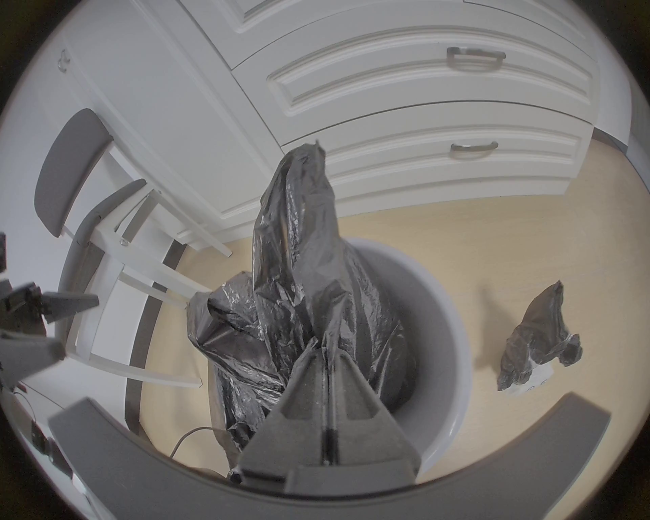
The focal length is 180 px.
From the lens, the spot at pixel (175,185) is about 43 cm away.
distance from the spot at pixel (412,214) to the spot at pixel (327,143) is roughly 28 cm
The spot at pixel (344,159) appears at a camera distance of 35 cm.
Between the spot at pixel (175,185) and the spot at pixel (386,206), the distance is 65 cm.
The direct distance between the spot at pixel (432,224) and the spot at pixel (344,159) works out to 26 cm.
Measured from the camera, the spot at pixel (432,224) is 39 cm away.
